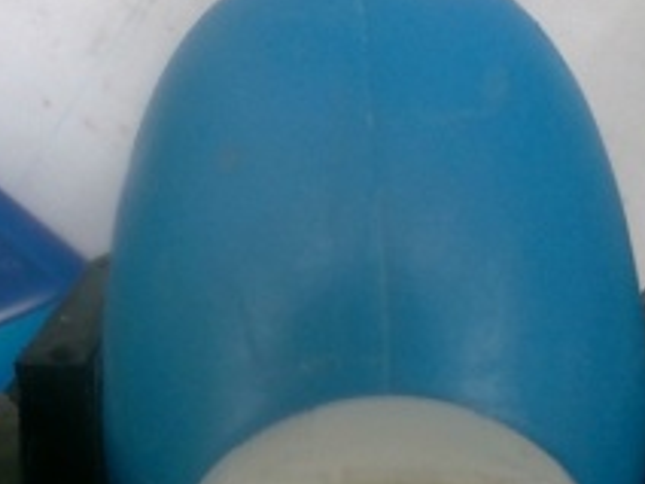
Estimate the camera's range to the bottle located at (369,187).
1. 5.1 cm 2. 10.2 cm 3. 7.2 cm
3.
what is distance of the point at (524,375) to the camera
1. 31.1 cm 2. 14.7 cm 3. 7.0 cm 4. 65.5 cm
3.
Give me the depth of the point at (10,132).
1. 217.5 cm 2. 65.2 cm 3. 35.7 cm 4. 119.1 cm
3.
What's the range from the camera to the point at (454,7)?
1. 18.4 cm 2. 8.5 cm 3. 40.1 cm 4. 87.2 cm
2.
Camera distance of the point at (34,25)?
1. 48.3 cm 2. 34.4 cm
2.
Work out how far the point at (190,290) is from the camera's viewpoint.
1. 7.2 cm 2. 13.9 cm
1.
